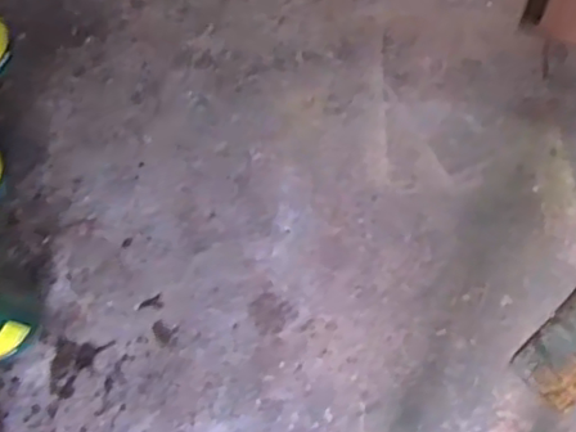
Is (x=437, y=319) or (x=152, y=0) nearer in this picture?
(x=437, y=319)

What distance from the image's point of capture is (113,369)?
1.537 m

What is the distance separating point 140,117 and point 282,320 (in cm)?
57.8

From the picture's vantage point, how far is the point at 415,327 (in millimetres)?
1502

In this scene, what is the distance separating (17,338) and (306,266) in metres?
0.598

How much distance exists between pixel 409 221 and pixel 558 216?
32.2cm

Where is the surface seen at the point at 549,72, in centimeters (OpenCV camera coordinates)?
(62.6, -33.9, 167.1)

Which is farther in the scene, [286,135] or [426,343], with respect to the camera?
[286,135]

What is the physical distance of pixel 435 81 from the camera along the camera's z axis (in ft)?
5.353

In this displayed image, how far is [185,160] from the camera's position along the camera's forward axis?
5.458 feet

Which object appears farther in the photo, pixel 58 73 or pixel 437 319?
pixel 58 73

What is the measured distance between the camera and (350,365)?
1478mm

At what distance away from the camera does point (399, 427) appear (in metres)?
1.441

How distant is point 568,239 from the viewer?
148.9 cm

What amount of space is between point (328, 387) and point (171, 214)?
1.652 feet

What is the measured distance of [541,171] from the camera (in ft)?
5.054

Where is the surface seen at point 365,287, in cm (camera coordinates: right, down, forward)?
(17.1, 15.3, 152.6)

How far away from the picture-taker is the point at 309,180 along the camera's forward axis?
5.253ft

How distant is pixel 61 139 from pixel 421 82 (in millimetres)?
820

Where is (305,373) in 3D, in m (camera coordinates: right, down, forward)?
(0.042, 0.329, 1.500)

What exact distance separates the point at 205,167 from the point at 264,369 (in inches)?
18.43
